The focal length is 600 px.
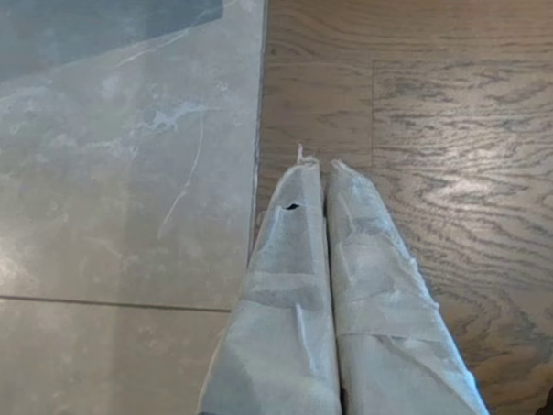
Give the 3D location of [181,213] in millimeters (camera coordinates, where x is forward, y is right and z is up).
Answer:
(667, -107, -7)

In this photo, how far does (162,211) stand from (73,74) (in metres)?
0.199

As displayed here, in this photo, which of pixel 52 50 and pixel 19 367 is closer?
pixel 19 367

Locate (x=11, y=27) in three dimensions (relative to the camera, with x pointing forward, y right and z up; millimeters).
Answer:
(709, -321, 217)

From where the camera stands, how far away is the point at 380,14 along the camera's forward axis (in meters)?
0.712

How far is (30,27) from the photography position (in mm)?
709

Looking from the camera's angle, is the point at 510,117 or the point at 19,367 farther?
the point at 510,117

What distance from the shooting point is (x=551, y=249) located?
663 millimetres

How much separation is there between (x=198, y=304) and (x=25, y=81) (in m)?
0.335

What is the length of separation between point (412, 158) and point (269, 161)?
0.536ft

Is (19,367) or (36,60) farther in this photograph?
(36,60)

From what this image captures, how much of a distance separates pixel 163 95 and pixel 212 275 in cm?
21.9

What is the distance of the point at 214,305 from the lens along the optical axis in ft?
2.120

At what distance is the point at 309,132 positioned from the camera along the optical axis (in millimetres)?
689

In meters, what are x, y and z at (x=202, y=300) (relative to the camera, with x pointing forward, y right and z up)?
(0.648, -0.081, -0.102)

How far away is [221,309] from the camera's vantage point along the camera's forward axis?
642 millimetres

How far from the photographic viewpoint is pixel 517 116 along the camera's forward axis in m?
0.689

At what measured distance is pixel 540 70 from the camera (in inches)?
27.48

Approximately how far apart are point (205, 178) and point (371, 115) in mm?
205

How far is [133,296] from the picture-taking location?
25.52 inches

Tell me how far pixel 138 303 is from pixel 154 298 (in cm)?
1.8
